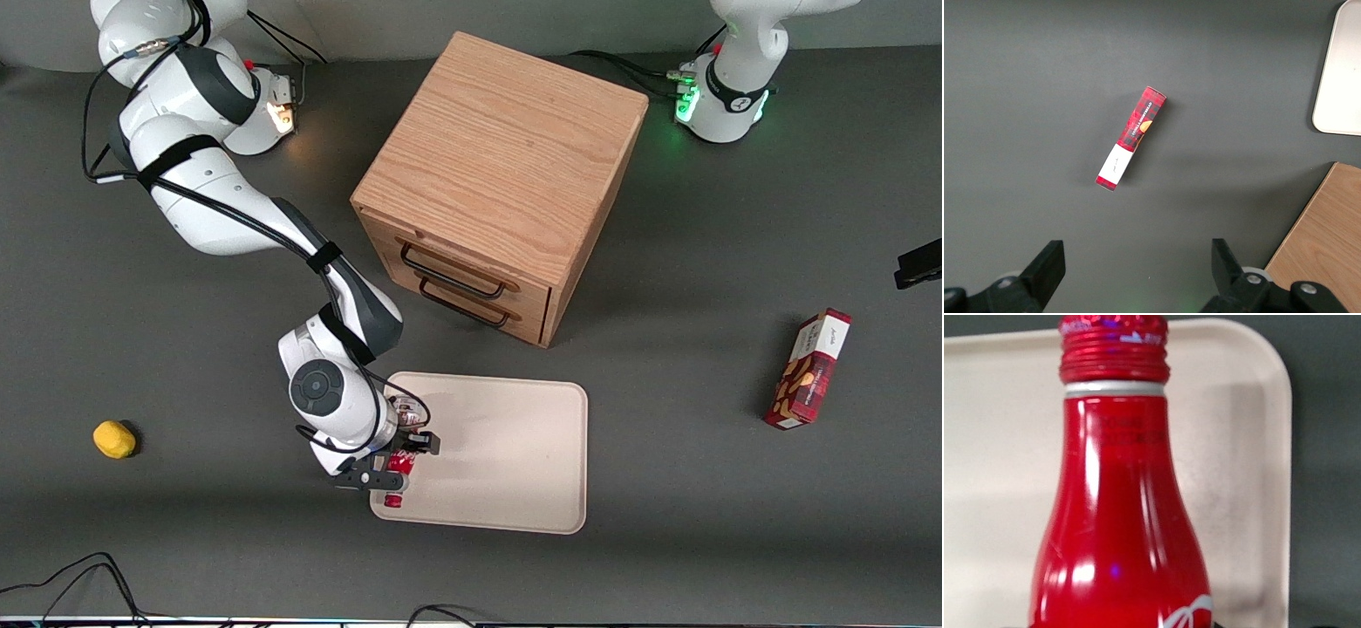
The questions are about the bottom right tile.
whats closer to the camera the spot at [1299, 478] or the tray at [946, 466]
=> spot at [1299, 478]
Range to the bottle at [1119, 552] (centimetres)? A rough figure will do. Just the number.
=> 9
In terms of depth, which comes first from the camera: the spot at [1070, 387] or the spot at [1247, 481]?
=> spot at [1070, 387]
Which has the lower depth value, the spot at [984, 599] or the spot at [1144, 576]?
=> spot at [1144, 576]
Is the spot at [1283, 602] nearer to the point the photo was taken from than the spot at [1090, 506]? (yes/no)
=> no
Based on this photo, what's the distance between the bottle at [1119, 552] and the tray at [946, 466] (centimetres)? A rough figure will do. Just the number.
=> 16
